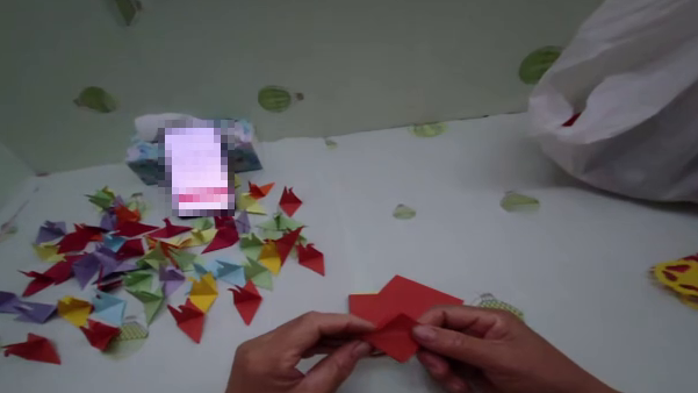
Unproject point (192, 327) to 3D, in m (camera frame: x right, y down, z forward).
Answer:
(-0.147, 0.161, 0.309)

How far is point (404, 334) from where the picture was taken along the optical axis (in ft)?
0.755

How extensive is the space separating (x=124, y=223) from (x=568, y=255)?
516mm

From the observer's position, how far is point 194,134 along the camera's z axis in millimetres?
642

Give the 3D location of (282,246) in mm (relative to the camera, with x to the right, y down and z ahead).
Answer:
(-73, 72, 387)

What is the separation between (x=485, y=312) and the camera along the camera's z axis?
24.1cm

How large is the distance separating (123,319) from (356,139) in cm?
46.2

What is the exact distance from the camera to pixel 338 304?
322 millimetres

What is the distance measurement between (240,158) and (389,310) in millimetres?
355

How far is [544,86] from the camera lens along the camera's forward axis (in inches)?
15.57

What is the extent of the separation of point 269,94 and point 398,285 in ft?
1.350

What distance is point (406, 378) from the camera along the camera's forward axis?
10.11 inches

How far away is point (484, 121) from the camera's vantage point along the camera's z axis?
2.094ft

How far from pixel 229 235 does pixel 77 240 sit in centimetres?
19.3

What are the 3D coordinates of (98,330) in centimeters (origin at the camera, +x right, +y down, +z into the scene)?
(-23.6, 16.4, 30.3)

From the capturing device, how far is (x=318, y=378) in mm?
192

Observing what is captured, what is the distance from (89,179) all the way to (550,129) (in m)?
0.651

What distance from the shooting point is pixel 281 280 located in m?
0.356
